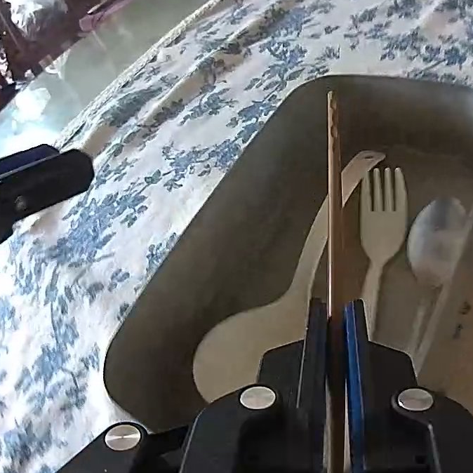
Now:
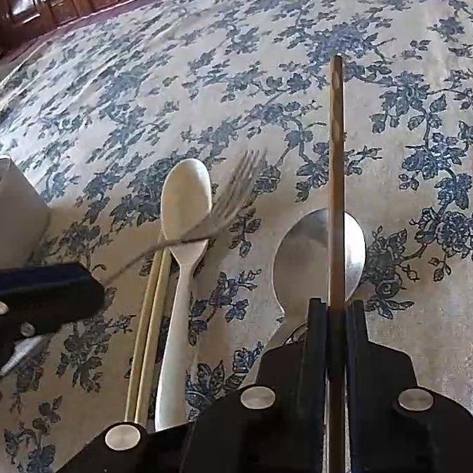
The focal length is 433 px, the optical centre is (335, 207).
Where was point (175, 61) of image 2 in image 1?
out of view
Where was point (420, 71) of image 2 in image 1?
out of view
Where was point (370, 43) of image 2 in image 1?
out of view
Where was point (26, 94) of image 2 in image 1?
out of view
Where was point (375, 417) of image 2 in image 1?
on the gripper
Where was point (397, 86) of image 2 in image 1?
out of view
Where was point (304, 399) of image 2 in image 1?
on the gripper
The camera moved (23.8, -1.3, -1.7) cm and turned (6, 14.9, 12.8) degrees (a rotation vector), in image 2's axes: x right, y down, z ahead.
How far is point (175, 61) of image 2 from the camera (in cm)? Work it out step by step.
In image 1: out of view, so can't triangulate
Depth ≈ 40.8 cm
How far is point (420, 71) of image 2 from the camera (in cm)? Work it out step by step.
In image 1: out of view, so can't triangulate
Depth ≈ 29.4 cm
